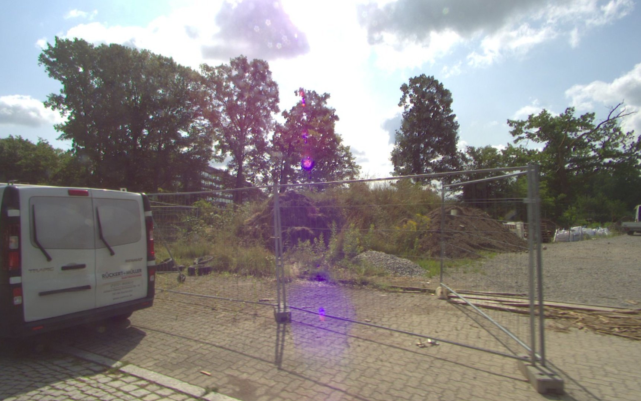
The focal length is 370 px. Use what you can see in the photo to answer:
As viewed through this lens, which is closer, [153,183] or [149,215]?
[149,215]

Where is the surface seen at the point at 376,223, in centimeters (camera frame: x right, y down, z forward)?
(208, 83, 1370)

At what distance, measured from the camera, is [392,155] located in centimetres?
5535

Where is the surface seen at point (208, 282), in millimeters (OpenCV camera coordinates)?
(-2672, 1873, 8609)

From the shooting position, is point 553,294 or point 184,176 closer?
point 553,294

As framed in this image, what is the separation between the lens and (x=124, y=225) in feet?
16.2

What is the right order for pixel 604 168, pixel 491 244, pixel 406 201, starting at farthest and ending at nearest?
pixel 604 168 → pixel 406 201 → pixel 491 244

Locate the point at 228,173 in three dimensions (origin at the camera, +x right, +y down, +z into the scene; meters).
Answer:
(-15.03, -4.19, 59.29)

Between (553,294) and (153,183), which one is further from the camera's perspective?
(153,183)

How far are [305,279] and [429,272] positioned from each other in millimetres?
3198

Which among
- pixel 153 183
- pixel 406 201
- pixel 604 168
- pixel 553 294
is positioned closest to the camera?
pixel 553 294

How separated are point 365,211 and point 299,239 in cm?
413

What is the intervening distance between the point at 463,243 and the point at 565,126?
2109 inches

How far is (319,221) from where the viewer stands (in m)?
12.8

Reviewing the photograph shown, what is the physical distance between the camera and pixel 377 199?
51.7 ft

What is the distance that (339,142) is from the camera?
52.3m

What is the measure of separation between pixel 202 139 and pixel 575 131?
59.7m

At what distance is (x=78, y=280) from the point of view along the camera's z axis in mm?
4354

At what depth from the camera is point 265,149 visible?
54.3 metres

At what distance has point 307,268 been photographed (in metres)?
9.19

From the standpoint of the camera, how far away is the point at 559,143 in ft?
180

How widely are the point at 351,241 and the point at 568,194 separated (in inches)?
2055

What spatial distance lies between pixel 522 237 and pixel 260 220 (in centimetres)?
1565
